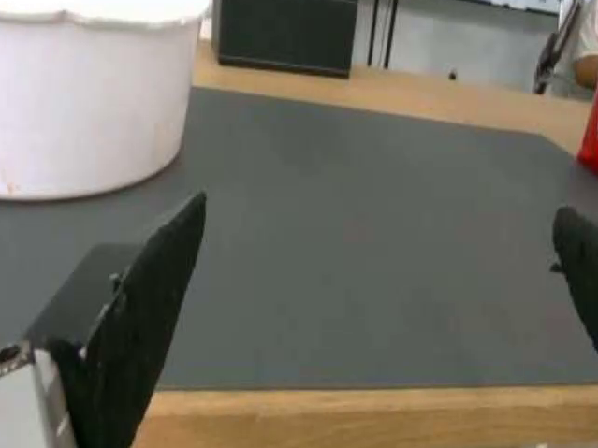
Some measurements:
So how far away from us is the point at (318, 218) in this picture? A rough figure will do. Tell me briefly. The estimated depth of the point at (318, 218) from the camera is 32 centimetres.
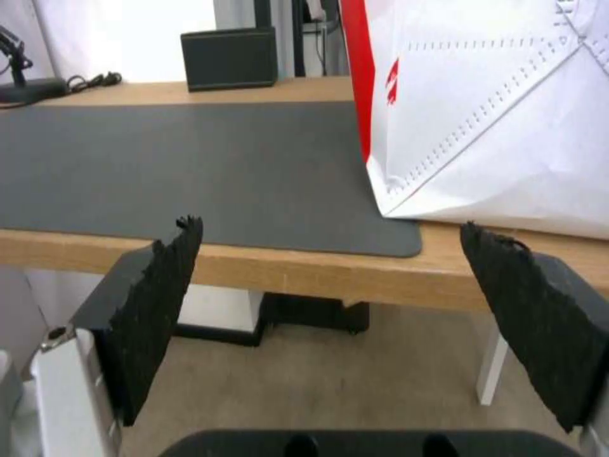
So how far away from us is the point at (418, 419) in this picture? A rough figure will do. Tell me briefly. The estimated depth of the point at (418, 419) from the camera is 109 centimetres.
